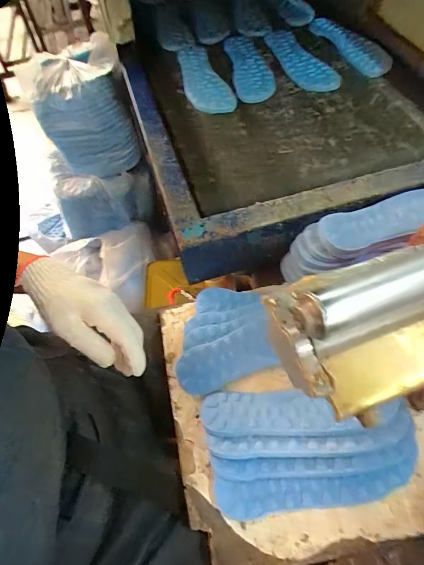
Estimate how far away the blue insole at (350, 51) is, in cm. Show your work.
Edges: (316, 17), (386, 74)
True size ≈ 19.9 cm
Size in pixels = √((386 - 316)² + (74 - 17)²) = 90 px
Focal length ≈ 350 px
Distance from the camera = focal length × true size / size in pixels = 350 × 19.9 / 90 = 77.4 cm
